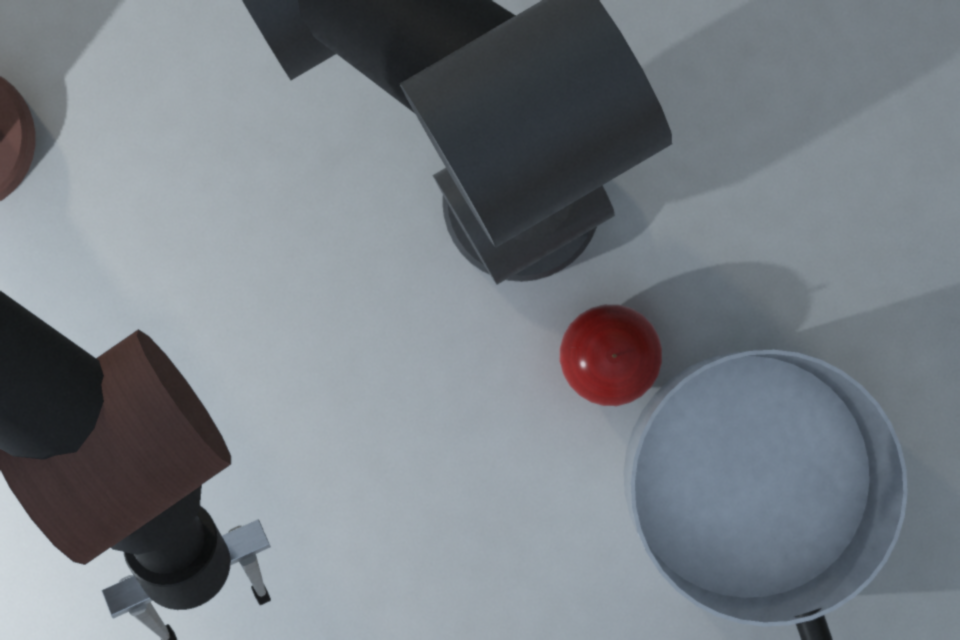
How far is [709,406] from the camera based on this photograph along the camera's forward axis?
5.141ft

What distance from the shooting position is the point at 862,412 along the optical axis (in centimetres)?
151.9

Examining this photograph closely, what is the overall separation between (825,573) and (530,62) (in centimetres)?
73.2

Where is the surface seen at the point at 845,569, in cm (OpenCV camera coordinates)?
(27.6, 18.8, 152.3)

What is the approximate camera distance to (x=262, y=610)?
1570 mm

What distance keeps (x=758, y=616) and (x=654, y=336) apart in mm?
221

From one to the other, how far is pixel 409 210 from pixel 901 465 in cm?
42.3

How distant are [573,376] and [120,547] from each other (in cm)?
48.6

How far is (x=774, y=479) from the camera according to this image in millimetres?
1567

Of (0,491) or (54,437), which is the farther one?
(0,491)

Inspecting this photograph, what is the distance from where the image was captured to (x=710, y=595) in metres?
1.540

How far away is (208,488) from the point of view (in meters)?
1.571

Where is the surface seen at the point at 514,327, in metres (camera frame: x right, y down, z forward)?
(0.027, 0.006, 1.571)

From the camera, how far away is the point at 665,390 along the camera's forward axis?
4.938 ft

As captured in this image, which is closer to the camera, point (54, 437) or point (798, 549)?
point (54, 437)

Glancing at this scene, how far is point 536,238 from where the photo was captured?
1427mm
